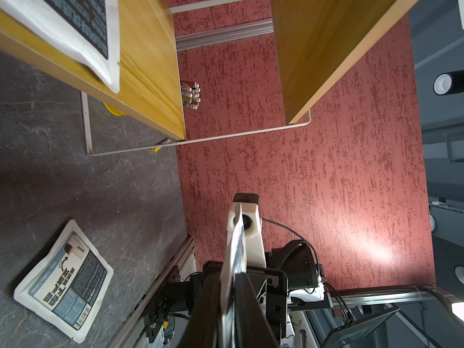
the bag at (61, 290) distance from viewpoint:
243 millimeters.
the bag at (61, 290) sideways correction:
Left 203 millimeters.
